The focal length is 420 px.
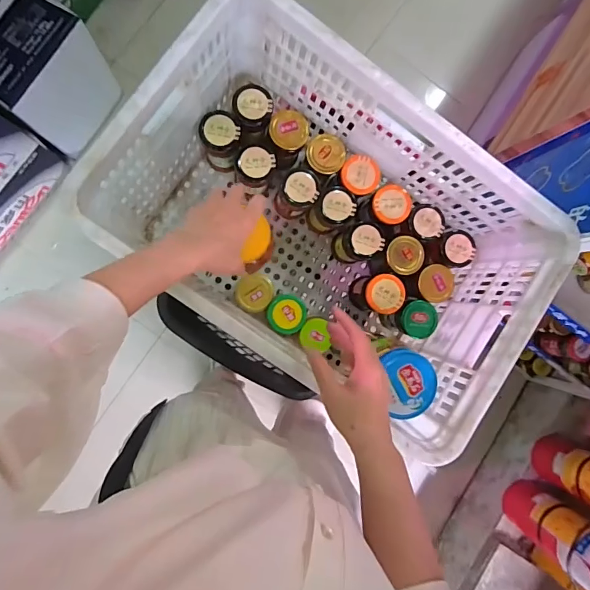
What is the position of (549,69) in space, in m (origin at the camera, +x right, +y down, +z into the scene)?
(0.638, -0.566, 0.994)

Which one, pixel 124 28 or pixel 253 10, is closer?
pixel 253 10

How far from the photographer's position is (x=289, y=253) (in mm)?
795

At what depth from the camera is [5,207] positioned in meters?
1.05

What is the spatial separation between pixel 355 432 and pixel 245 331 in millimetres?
169

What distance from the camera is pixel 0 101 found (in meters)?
0.85

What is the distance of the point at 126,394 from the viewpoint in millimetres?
1222

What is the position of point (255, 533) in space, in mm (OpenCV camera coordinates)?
(-23, 137, 253)

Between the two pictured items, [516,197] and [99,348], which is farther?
[516,197]

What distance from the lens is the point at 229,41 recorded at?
55.7 centimetres

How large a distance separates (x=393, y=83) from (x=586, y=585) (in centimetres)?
106.1

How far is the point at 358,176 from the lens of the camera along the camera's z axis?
2.199 ft

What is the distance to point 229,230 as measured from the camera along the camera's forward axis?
44.9 centimetres

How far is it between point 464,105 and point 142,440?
146.5 cm

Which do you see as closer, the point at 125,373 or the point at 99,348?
the point at 99,348

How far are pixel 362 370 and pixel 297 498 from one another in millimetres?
156

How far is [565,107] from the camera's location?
0.81 m

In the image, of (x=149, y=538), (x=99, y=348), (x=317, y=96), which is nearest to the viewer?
(x=149, y=538)

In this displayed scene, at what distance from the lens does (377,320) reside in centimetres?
81.1

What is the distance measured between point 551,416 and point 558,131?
2.720 ft

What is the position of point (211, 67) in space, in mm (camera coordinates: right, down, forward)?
(-116, -318, 564)

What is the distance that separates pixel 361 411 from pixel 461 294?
1.341 feet

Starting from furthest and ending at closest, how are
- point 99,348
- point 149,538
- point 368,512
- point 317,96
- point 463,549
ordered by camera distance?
point 463,549 > point 317,96 > point 368,512 > point 99,348 > point 149,538
